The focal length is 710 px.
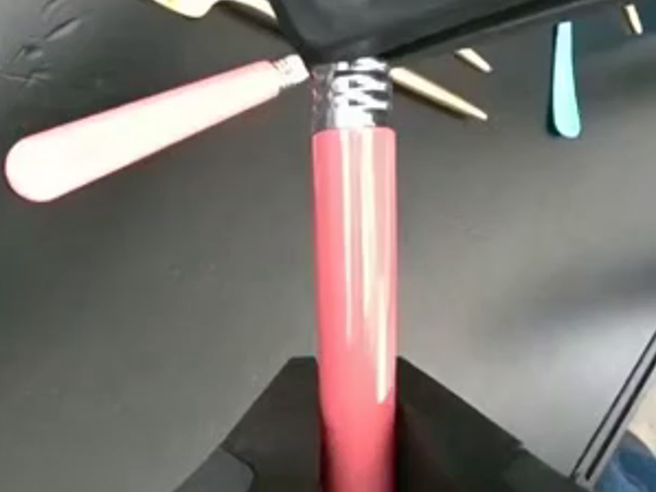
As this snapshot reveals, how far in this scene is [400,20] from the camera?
0.075 meters

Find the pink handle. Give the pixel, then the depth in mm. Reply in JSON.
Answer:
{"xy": [352, 418], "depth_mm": 79}

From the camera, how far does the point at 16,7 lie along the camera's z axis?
0.201 m

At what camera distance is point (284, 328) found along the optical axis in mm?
262

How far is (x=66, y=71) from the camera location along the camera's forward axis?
0.211 metres

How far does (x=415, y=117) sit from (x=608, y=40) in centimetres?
14.4

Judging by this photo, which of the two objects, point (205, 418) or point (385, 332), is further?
point (205, 418)

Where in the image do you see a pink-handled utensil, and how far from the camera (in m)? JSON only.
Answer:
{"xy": [352, 277], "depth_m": 0.079}

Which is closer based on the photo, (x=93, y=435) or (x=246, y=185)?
(x=93, y=435)

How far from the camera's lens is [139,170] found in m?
0.226

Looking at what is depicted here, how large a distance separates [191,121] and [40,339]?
0.279 ft

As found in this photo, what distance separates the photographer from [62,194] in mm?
211

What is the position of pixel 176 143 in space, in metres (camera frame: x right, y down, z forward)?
(-0.050, -0.034, 0.233)

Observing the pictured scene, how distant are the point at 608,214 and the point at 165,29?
0.256 m

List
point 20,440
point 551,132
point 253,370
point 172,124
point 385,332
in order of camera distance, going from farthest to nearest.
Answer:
1. point 551,132
2. point 253,370
3. point 172,124
4. point 20,440
5. point 385,332

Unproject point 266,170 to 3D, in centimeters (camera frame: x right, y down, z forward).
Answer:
(-2.3, -2.7, 25.4)

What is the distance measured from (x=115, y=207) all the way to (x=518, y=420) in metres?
0.224

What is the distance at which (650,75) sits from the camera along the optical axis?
400mm

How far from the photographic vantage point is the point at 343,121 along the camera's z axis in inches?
3.10
